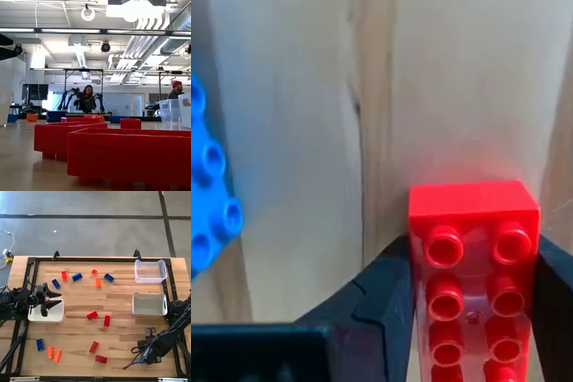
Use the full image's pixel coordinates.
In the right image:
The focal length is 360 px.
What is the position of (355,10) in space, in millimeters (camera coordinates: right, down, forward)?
(-6, -45, 90)

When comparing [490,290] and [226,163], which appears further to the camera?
[226,163]

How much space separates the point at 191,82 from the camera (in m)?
0.092

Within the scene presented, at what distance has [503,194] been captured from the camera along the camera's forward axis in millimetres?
88

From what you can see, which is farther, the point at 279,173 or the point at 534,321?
the point at 279,173

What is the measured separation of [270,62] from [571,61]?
79mm

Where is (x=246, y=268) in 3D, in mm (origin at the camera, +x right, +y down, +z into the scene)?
(-43, 25, 123)

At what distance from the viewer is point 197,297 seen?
12.8 centimetres

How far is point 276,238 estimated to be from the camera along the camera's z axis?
11.9 centimetres

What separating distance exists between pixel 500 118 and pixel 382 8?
1.65 inches

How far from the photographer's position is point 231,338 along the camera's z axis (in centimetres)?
3.8

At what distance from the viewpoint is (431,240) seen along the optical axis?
0.082 m

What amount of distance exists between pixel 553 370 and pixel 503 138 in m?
0.059

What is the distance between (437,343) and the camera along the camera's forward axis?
0.091m

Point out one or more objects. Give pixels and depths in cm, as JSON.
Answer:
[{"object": "red block", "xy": [471, 277], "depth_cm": 8.7}]

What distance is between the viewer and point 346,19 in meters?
0.091

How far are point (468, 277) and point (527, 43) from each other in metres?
0.062
